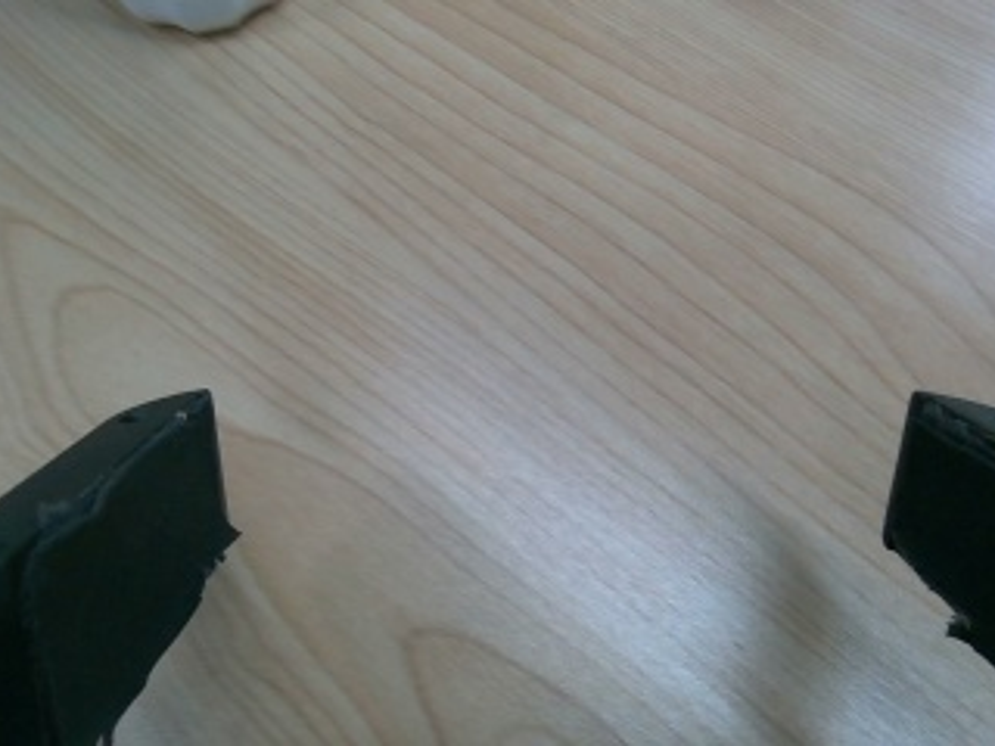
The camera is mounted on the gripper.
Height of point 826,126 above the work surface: 0 mm
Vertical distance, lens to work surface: 113 mm
